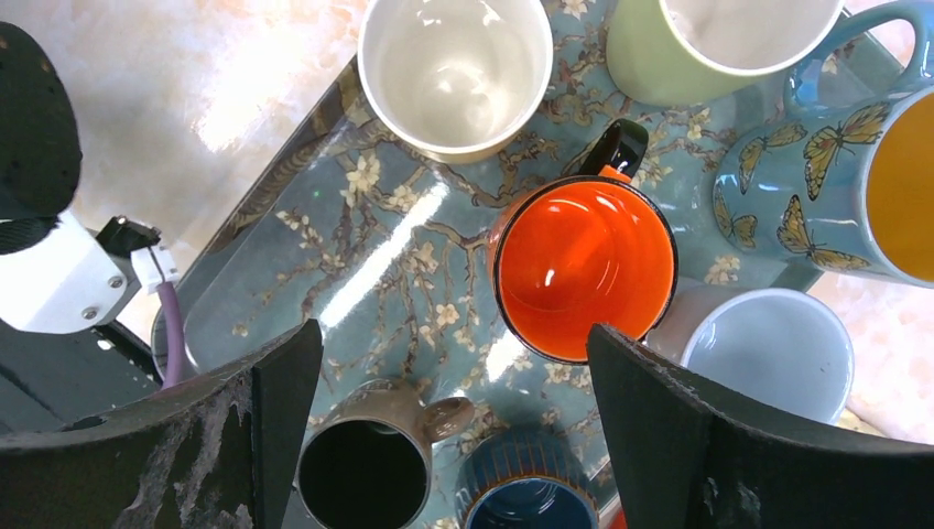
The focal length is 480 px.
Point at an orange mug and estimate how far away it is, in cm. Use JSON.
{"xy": [584, 266], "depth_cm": 30.6}
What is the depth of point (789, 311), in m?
0.224
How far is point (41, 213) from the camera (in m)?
0.144
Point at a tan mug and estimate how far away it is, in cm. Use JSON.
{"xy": [368, 468], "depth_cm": 27.4}
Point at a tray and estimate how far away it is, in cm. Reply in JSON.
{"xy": [365, 254], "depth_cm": 30.6}
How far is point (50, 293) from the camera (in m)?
0.206
